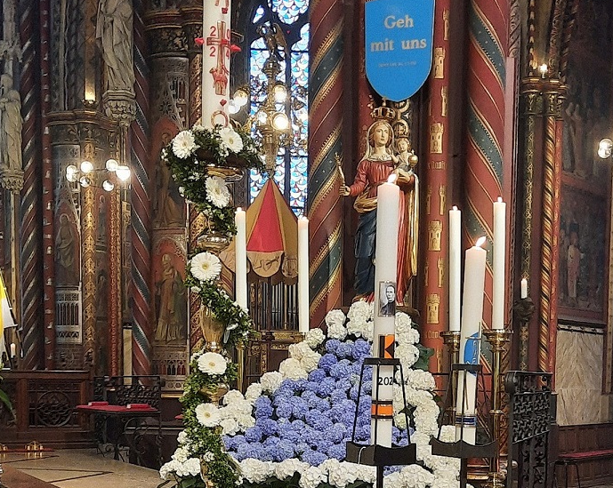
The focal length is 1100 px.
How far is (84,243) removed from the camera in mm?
16938

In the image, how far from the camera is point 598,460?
1638cm

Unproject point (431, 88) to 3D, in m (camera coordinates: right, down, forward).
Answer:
(0.88, -1.10, 7.82)

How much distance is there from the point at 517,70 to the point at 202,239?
7.94 m

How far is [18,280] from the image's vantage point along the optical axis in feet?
68.3

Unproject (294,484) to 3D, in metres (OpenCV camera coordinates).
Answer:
(-0.06, 1.19, 5.44)

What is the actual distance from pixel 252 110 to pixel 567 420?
784 centimetres

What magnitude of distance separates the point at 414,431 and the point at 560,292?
12254 millimetres

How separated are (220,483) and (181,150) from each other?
1128 millimetres

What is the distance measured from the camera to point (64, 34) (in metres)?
16.9

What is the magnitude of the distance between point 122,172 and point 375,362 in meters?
11.2

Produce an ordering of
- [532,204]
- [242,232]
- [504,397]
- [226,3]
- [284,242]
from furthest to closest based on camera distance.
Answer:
[532,204], [284,242], [504,397], [242,232], [226,3]

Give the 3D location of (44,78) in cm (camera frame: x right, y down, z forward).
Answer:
(-412, -260, 1733)

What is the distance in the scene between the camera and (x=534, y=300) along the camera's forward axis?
1629 cm

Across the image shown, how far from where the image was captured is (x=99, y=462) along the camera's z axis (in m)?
9.10

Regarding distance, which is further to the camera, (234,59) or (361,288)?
(234,59)

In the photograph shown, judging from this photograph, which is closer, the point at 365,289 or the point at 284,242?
the point at 365,289

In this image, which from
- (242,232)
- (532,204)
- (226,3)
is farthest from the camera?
(532,204)

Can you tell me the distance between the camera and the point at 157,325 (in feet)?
50.5

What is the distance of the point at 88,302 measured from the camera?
17.1 metres

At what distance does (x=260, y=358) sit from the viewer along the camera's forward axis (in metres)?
10.3

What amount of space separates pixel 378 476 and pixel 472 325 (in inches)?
32.9

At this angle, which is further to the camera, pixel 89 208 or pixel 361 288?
pixel 89 208
